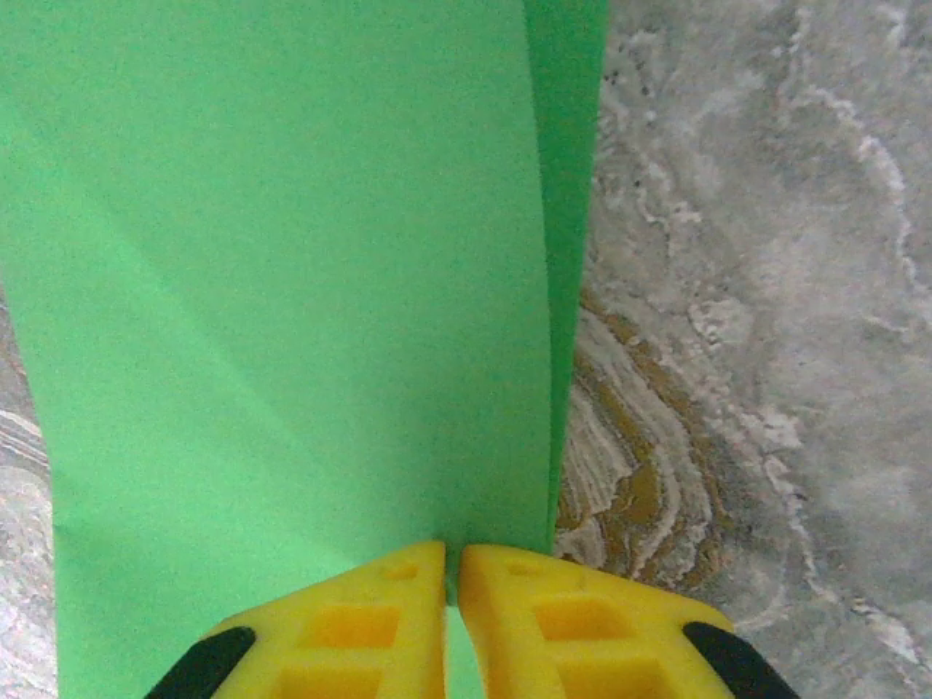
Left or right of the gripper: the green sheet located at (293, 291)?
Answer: I'm going with left.
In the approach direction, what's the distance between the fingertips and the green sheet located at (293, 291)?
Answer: 0.6 cm forward.
